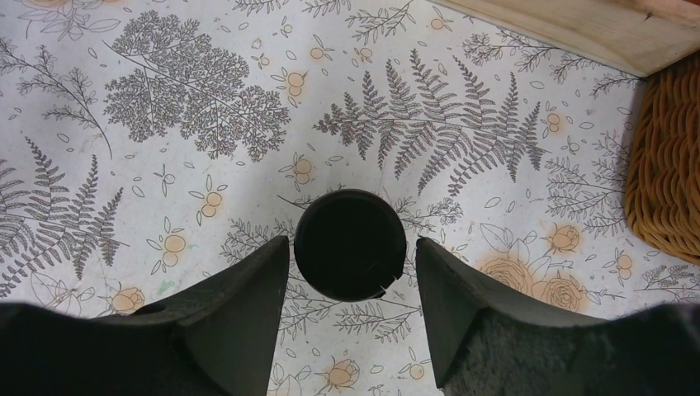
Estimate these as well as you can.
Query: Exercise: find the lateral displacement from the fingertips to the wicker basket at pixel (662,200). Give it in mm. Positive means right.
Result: +188
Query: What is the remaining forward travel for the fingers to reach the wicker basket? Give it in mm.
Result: 57
